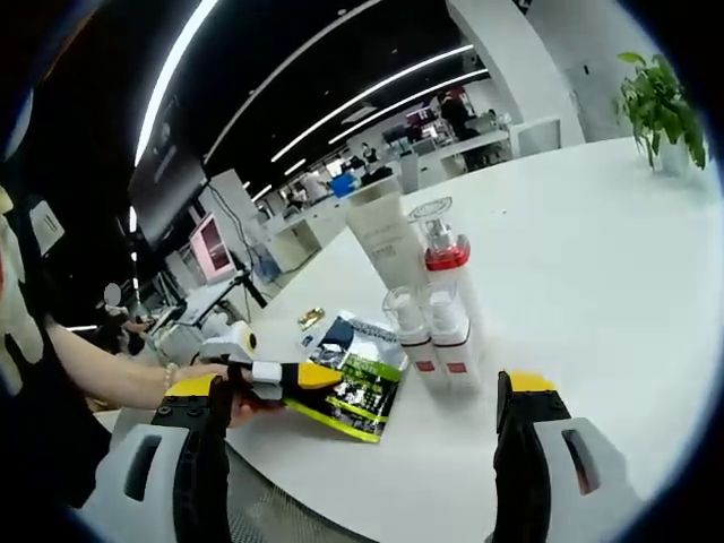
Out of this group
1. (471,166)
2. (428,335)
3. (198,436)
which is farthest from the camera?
(471,166)

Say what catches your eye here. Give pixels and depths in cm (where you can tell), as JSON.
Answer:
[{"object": "tall white tube", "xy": [385, 238], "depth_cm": 21.5}, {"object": "white table", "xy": [588, 249]}, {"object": "green sachet", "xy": [356, 385], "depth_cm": 24.9}, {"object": "skincare bottles", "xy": [436, 322], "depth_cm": 16.3}]

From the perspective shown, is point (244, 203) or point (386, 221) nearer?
point (386, 221)

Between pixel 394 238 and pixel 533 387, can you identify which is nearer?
pixel 533 387

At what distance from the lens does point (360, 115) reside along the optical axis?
14.124ft

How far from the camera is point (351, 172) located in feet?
9.399

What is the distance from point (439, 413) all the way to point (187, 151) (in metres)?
0.855

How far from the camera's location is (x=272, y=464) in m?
0.212

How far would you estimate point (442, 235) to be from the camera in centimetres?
18.2

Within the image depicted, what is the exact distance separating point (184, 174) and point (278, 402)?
2.354ft

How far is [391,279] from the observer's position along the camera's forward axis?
0.233 meters

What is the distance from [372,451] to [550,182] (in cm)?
72.0

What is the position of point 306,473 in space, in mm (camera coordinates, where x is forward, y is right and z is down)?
(188, -58, 221)

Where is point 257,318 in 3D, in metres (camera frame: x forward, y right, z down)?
(0.692, -0.317, 0.145)

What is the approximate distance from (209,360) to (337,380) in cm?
16.4

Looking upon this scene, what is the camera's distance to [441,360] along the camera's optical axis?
0.584 ft

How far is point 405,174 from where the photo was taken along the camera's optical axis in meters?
2.163

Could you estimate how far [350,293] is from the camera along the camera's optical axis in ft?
1.714
